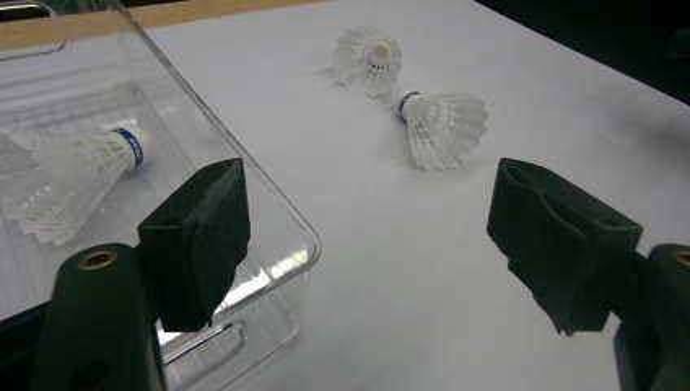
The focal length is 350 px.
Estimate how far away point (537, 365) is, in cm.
19.2
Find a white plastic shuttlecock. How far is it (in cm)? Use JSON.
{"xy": [445, 118], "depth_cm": 28.4}
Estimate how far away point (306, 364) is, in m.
0.175
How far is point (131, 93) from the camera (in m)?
0.287
